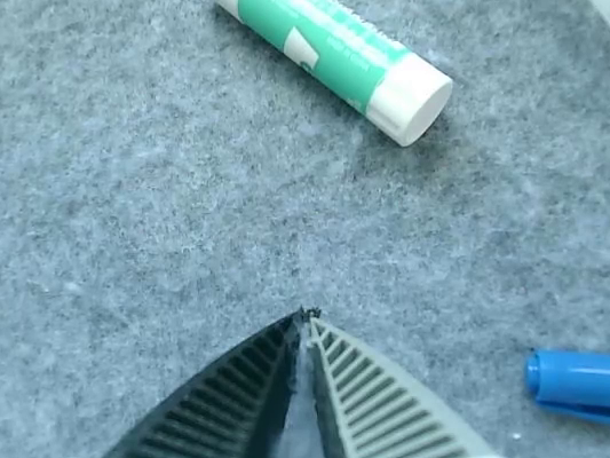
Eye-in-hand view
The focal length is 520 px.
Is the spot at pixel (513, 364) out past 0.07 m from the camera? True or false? true
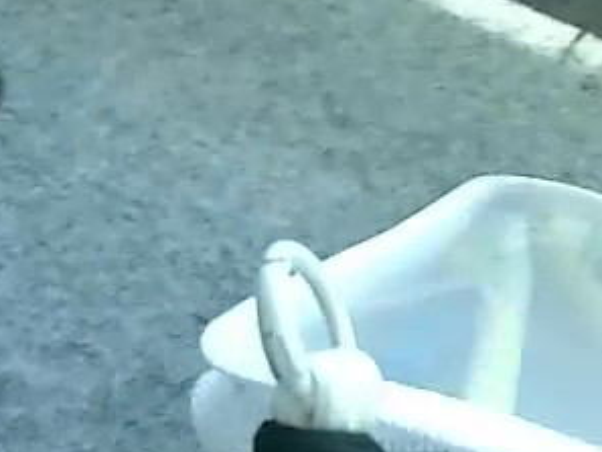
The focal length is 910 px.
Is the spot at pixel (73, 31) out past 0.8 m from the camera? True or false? false
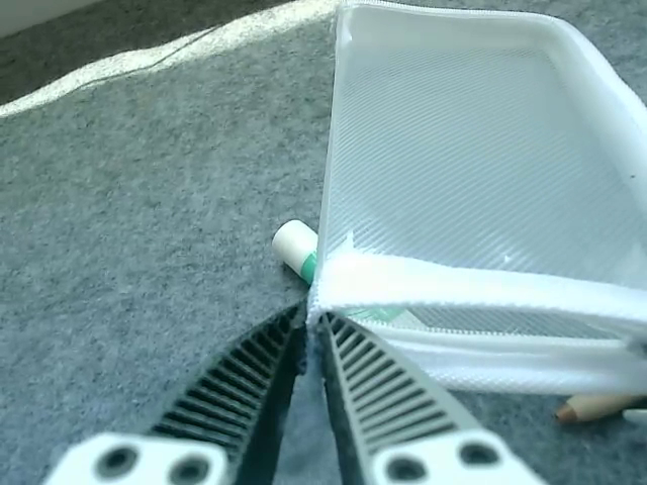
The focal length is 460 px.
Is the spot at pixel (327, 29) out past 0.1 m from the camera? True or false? true
